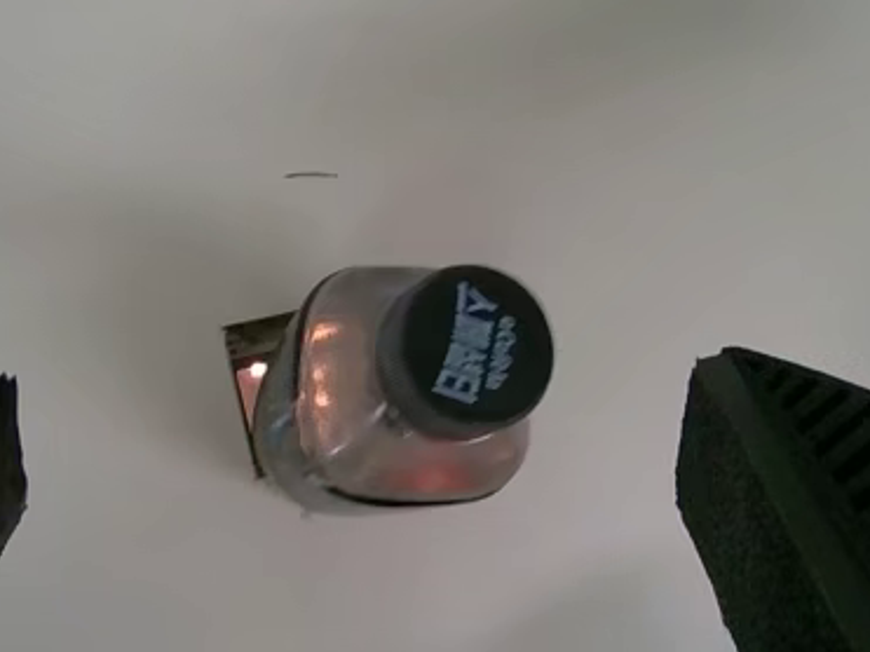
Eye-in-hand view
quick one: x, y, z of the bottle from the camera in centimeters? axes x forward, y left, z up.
(20.3, 0.2, -1.9)

